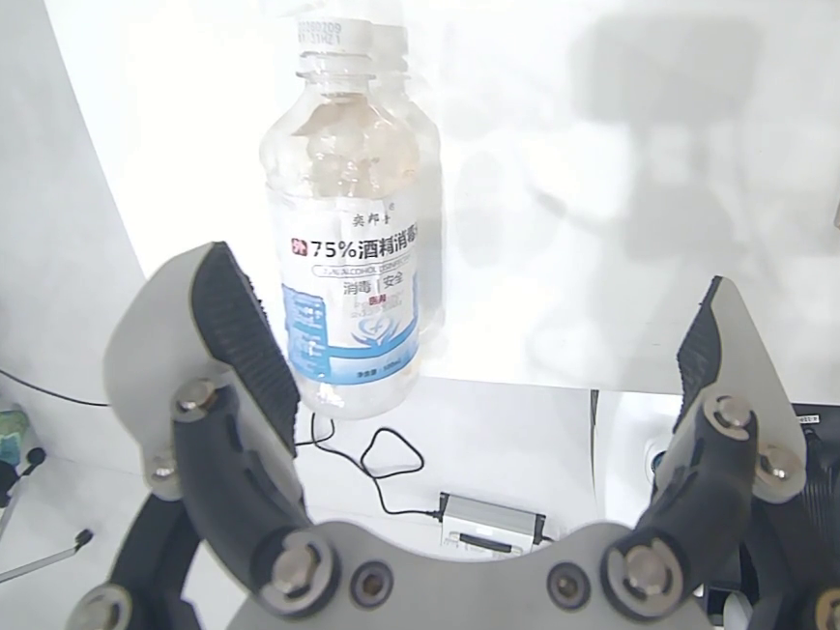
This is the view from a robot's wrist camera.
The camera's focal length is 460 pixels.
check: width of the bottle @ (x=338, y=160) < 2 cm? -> no
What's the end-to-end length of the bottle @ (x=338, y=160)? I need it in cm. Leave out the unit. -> 18
